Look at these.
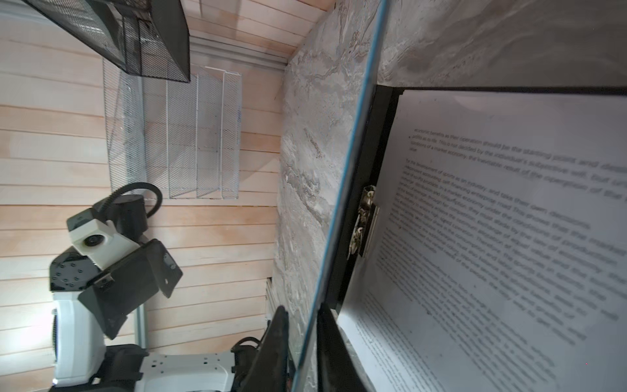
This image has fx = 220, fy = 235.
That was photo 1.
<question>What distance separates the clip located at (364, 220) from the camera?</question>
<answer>28.1 cm.</answer>
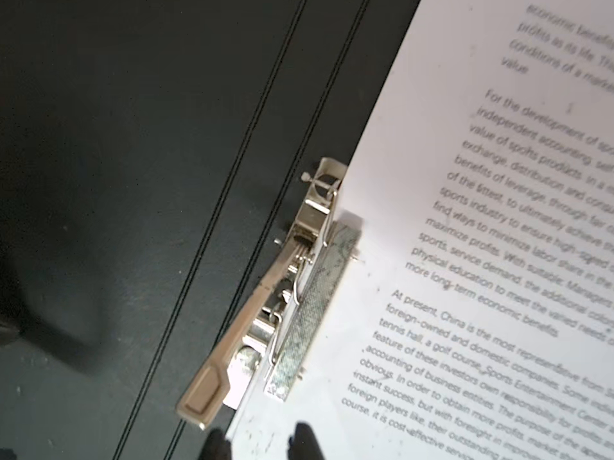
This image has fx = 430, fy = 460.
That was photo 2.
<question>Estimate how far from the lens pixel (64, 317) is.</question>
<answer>16.9 cm.</answer>
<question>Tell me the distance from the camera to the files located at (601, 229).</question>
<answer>16.3 cm.</answer>
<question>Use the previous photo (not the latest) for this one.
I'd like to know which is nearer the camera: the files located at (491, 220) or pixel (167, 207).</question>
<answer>The files located at (491, 220).</answer>
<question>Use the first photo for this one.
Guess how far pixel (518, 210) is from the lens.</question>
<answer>13.7 cm.</answer>
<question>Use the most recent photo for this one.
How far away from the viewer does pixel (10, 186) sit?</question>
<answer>15.9 cm.</answer>
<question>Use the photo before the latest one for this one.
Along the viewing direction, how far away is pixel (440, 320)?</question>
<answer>18.4 cm.</answer>
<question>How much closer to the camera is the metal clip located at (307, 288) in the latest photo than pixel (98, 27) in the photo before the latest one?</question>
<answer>17.3 cm.</answer>
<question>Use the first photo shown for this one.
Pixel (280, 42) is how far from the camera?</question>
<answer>60.5 cm.</answer>
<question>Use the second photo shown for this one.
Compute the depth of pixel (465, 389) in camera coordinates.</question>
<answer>17.3 cm.</answer>
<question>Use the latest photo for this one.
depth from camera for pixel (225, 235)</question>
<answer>16.3 cm.</answer>
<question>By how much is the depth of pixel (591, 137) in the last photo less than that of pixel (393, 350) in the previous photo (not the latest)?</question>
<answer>7.5 cm.</answer>
